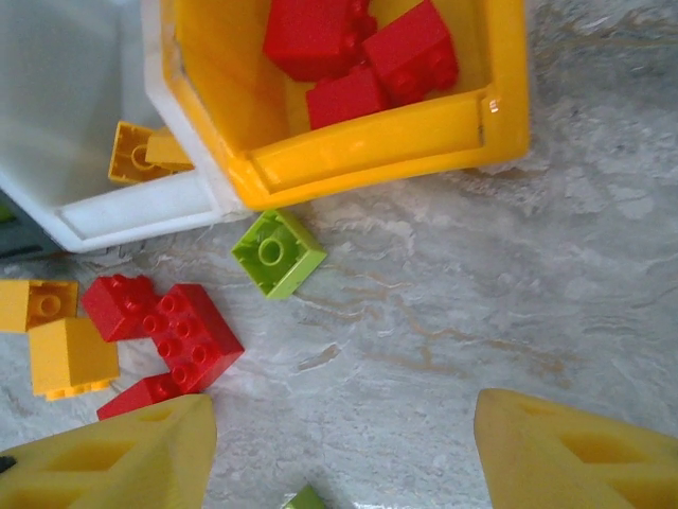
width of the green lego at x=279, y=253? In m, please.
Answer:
0.034m
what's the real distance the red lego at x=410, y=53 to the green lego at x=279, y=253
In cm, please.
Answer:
10.5cm
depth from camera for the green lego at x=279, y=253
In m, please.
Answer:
0.201m
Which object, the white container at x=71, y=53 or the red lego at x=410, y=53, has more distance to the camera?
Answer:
the white container
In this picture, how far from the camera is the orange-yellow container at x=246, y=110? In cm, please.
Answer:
18.0cm
